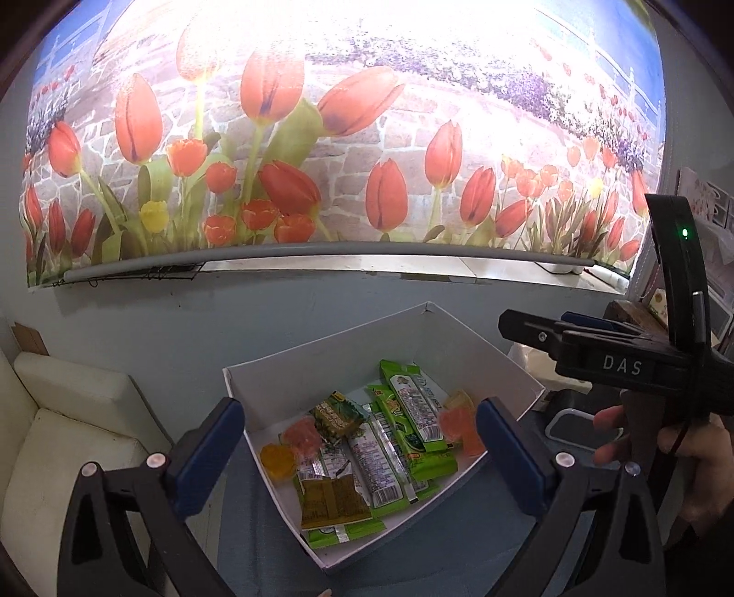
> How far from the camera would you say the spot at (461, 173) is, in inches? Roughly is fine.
14 in
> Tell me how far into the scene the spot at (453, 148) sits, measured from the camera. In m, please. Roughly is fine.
0.33 m
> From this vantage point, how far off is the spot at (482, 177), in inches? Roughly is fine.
14 in
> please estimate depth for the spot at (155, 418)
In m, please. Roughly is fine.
0.62 m
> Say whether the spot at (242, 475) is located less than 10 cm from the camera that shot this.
nope
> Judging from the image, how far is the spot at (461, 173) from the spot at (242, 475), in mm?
493 mm
